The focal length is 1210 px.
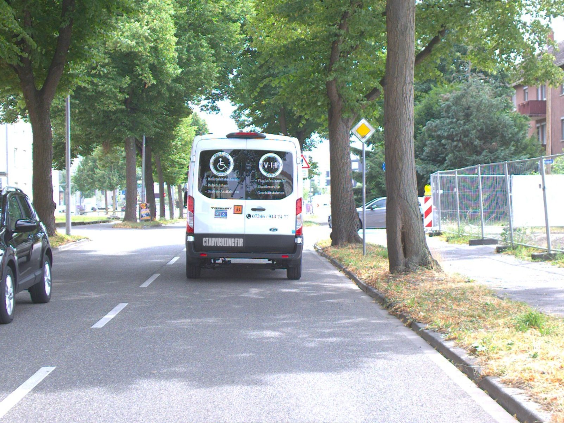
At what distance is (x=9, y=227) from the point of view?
51.8 feet

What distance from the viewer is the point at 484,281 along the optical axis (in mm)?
18716

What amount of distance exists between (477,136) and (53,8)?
2764 centimetres

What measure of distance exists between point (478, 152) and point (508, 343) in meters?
48.3

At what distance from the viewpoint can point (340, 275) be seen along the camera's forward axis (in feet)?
74.2

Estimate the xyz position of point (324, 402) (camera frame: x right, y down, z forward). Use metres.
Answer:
(0.31, 1.38, 8.80)

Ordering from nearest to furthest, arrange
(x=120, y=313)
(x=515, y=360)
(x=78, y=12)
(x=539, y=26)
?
(x=515, y=360), (x=120, y=313), (x=539, y=26), (x=78, y=12)

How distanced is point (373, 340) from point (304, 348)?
1.05 metres

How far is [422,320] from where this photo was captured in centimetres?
1374

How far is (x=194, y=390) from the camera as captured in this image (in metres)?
9.25

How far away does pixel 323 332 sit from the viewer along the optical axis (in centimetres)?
1325

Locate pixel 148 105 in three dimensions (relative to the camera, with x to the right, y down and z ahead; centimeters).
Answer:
(-668, -527, 6023)

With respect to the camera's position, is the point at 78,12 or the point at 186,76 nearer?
the point at 78,12

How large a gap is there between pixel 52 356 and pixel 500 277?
34.0 ft

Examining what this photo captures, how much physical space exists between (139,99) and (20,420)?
5233 cm

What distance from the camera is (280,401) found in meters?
8.79

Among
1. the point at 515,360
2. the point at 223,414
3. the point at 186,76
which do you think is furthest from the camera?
the point at 186,76

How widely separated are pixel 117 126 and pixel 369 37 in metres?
30.5

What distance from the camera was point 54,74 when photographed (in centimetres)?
3518

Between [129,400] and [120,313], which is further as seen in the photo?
[120,313]

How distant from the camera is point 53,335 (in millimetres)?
12761

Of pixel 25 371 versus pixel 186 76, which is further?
pixel 186 76

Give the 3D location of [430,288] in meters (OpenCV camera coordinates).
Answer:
(2.15, 1.11, 17.47)
